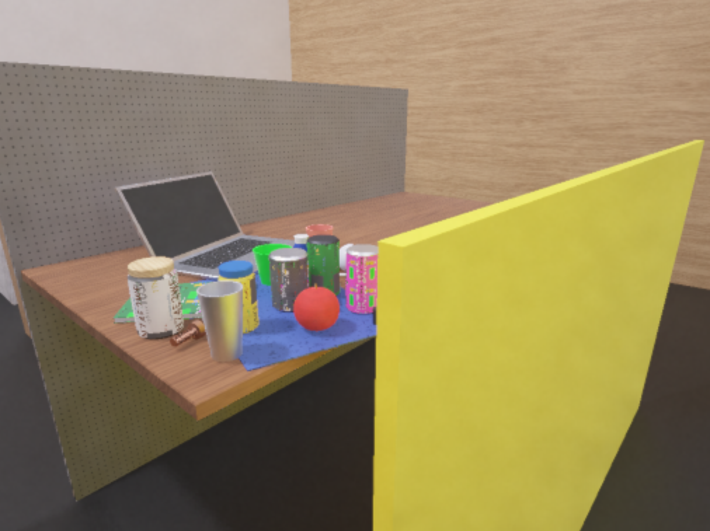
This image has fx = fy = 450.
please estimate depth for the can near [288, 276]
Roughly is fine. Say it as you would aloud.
eighty-three centimetres
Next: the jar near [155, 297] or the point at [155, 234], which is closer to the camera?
the jar near [155, 297]
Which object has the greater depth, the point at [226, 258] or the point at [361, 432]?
the point at [361, 432]
